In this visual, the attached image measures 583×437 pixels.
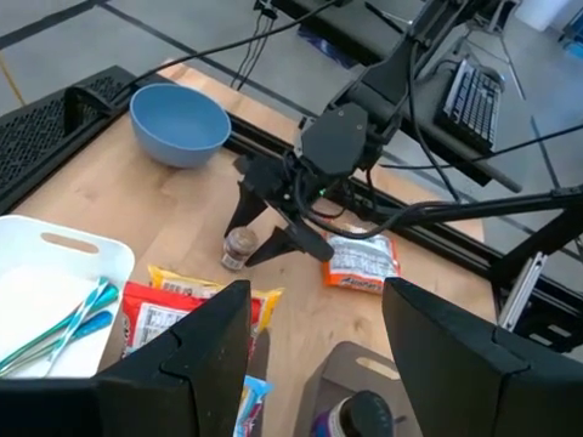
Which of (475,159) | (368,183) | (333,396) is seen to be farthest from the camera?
(475,159)

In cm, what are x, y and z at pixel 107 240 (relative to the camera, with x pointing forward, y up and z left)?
(39.7, -2.3, 19.0)

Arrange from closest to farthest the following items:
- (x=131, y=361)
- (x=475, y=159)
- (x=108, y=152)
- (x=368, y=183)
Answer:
(x=131, y=361) < (x=108, y=152) < (x=368, y=183) < (x=475, y=159)

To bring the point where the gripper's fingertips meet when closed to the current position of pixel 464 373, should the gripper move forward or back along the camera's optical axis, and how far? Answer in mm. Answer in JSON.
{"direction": "back", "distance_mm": 42}

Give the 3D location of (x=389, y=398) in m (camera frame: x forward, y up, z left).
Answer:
(0.478, -0.219, -0.118)

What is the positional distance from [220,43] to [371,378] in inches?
108.20

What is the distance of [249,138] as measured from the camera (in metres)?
0.72

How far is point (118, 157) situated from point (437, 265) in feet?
1.88

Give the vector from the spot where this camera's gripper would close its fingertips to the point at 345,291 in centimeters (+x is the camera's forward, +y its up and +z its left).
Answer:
(48.2, -9.0, -7.4)

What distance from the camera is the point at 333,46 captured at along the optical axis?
95.3cm

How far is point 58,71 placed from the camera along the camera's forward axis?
1930 millimetres

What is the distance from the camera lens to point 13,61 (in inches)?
72.87

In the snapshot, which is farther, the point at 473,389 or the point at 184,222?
the point at 184,222

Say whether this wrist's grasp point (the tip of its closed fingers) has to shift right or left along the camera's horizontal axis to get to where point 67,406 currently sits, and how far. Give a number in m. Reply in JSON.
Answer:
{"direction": "left", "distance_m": 0.026}

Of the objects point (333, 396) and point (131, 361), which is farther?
point (333, 396)

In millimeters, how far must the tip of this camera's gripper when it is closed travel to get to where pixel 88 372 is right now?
367

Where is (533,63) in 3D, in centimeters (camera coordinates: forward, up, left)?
(463.4, 179.4, -280.2)

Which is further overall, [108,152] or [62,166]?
[108,152]

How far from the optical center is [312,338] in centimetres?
51.9

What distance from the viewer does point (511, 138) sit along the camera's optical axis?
1038mm

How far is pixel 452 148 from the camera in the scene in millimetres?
921

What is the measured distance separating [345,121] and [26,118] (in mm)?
862

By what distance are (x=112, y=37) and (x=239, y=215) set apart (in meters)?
2.30

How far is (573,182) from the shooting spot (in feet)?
10.95

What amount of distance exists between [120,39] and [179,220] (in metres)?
2.23

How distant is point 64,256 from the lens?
1.350 ft

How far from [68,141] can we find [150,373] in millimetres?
577
